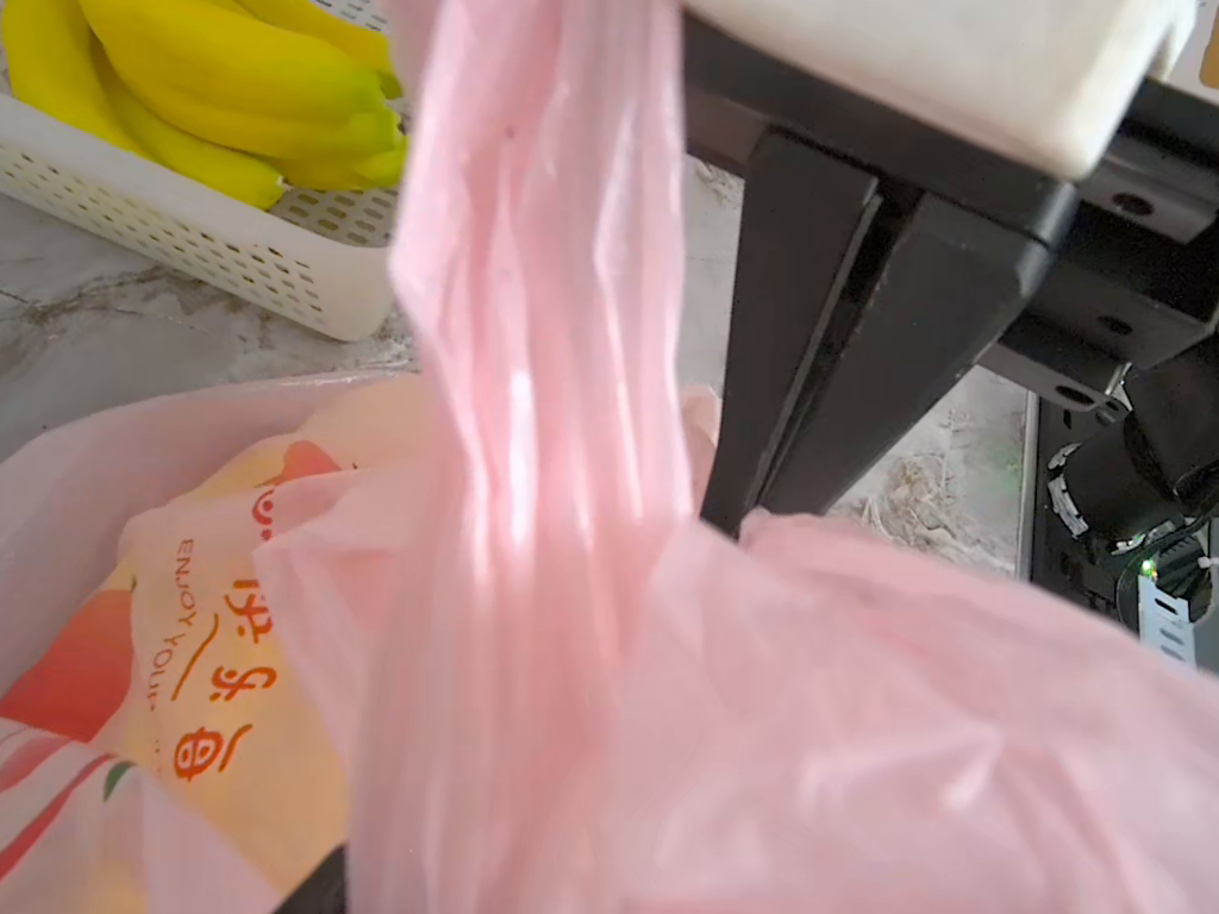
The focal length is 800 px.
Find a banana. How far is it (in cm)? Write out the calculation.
Pixel: (164, 137)
Opposite edges: (105, 90), (273, 204)
Span in pixels = sqrt((273 - 105)^2 + (204 - 90)^2) = 203 px
Real span: about 8.9 cm
Depth = focal length * real span / span in pixels = 800 * 8.9 / 203 = 35.1 cm
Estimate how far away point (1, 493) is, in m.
0.314
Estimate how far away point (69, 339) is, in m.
0.352
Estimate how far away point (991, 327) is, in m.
0.117
